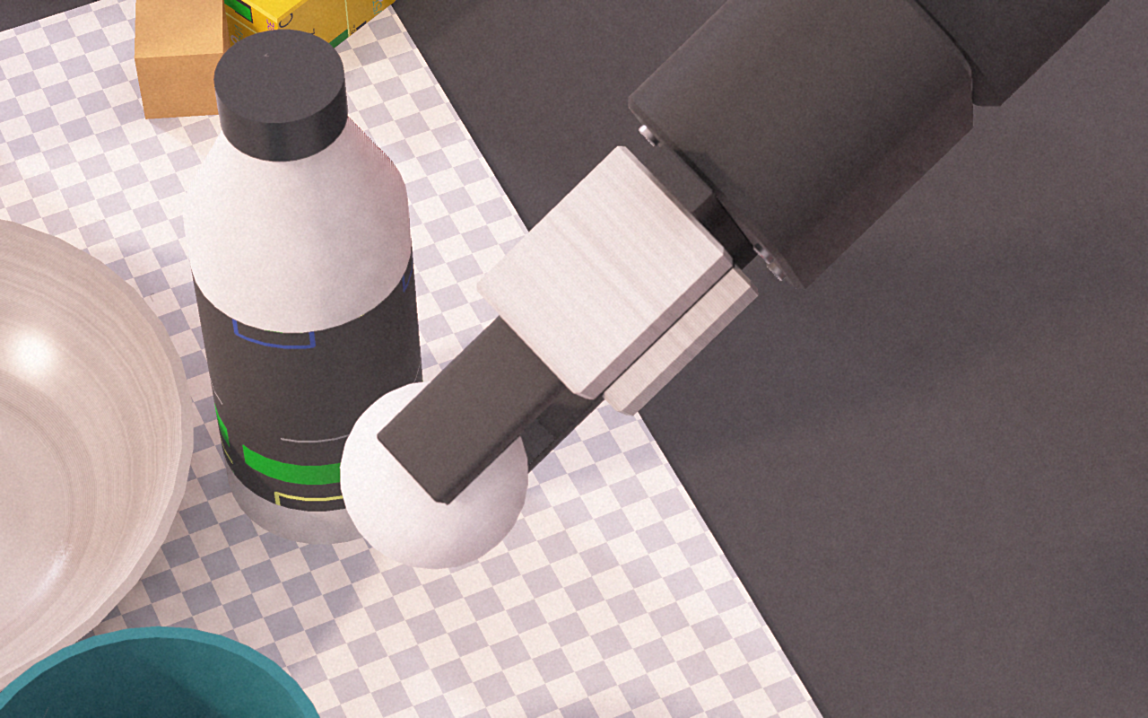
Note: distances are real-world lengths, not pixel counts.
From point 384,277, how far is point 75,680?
0.121 meters

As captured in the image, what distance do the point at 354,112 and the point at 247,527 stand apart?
0.500 feet

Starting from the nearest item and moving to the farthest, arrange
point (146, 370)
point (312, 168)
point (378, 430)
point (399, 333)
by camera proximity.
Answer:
point (378, 430), point (312, 168), point (399, 333), point (146, 370)

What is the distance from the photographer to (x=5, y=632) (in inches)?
28.93

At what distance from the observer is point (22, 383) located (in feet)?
2.567

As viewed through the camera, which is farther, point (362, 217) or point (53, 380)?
point (53, 380)

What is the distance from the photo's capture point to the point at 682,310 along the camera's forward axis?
57.9cm

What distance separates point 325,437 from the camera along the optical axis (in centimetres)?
72.3

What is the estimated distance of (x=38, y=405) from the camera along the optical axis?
0.779 metres

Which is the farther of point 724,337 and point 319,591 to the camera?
point 724,337

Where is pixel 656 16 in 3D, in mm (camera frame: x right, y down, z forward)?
(26, -105, 883)

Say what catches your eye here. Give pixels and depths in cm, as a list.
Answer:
- bottle (298,280): 67.7 cm

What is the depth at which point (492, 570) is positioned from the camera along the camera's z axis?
2.471ft

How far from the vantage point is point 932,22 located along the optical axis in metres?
0.556

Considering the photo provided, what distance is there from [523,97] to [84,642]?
275mm

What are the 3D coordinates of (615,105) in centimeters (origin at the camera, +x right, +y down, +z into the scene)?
(1.2, -7.6, 86.0)

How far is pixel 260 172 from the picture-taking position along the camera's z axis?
666 mm

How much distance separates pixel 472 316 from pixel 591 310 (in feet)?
0.802
